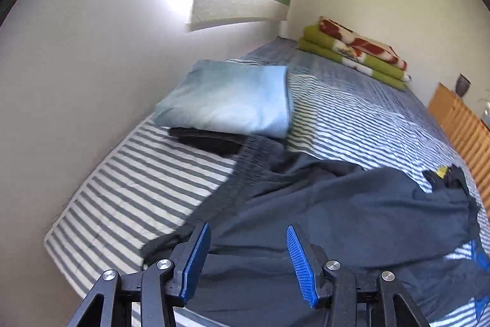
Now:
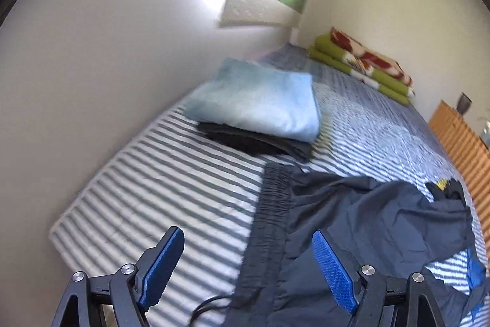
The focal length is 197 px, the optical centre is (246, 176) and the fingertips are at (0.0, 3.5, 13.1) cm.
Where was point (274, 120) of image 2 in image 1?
[240, 119]
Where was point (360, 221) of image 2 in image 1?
[342, 213]
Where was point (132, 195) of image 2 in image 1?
[109, 204]
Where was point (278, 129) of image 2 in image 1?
[244, 128]
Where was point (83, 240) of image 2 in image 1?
[69, 248]
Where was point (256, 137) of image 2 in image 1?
[224, 137]
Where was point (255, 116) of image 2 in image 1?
[220, 117]
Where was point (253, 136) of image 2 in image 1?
[221, 137]
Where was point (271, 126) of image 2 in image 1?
[237, 125]
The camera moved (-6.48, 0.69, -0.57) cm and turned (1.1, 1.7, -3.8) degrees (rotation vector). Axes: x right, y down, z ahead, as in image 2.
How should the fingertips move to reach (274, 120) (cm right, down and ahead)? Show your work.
In image 1: (240, 119)
Lens distortion: small
Corrected for the turn = (240, 119) rotated by (-1.1, -1.7, 3.8) degrees = (238, 123)
Shift in x = 238 - 274 = -36 px
Pixels from centre = 238 - 246 = -8 px
Depth = (focal length * move right - pixels from centre * move ahead) / shift = (197 * (-6.48) - (-8) * (-0.57)) / (-36) = (-1276.56 - 4.56) / (-36) = -1281.12 / (-36) = 35.6 cm
Right of the camera ≈ 5.2 cm
Down from the camera ≈ -10.5 cm
Offset = (right, down, depth) - fingertips = (5.2, -10.5, 35.6) - (0.0, 3.5, 13.1) = (5.2, -14.0, 22.5) cm
Between the fingers? no
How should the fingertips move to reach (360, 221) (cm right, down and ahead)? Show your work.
In image 1: (342, 213)
Lens distortion: too large to triangulate
Depth ≈ 29.3 cm
Right of the camera ≈ 19.6 cm
Down from the camera ≈ 7.6 cm
Offset = (right, down, depth) - fingertips = (19.6, 7.6, 29.3) - (0.0, 3.5, 13.1) = (19.6, 4.1, 16.2) cm
Between the fingers? no
